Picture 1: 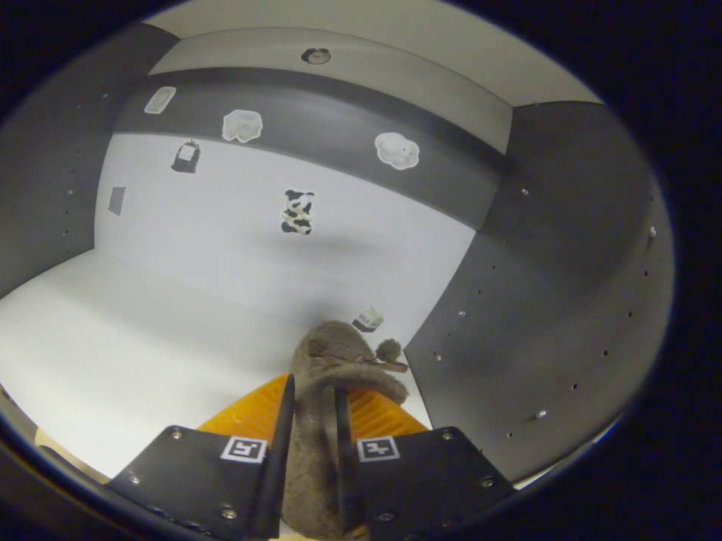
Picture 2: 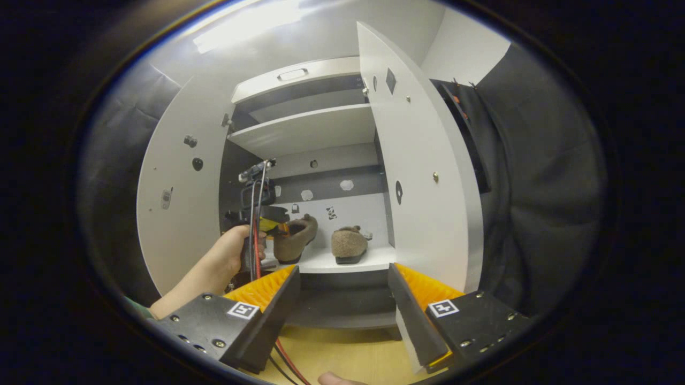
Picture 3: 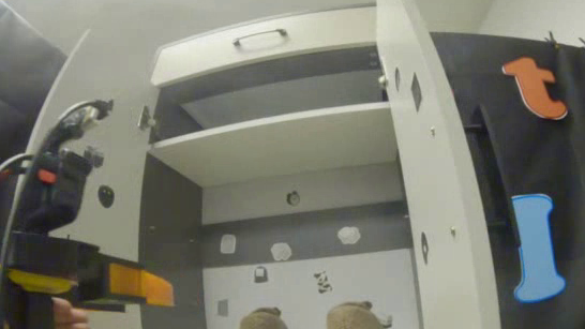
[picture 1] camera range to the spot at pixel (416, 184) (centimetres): 24.1
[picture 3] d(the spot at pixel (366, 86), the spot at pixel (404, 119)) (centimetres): 37.7
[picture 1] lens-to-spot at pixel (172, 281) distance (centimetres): 23.2
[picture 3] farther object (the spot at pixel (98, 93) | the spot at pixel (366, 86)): spot at pixel (366, 86)
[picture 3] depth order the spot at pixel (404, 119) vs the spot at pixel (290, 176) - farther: spot at pixel (290, 176)
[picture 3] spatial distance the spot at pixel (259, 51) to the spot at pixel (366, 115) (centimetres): 28.7
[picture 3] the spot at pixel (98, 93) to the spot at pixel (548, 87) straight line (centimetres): 123.9
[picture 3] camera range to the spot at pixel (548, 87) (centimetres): 90.6
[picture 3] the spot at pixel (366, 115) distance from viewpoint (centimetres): 62.4
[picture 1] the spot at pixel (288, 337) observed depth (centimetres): 25.9
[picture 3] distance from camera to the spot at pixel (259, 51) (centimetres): 71.2
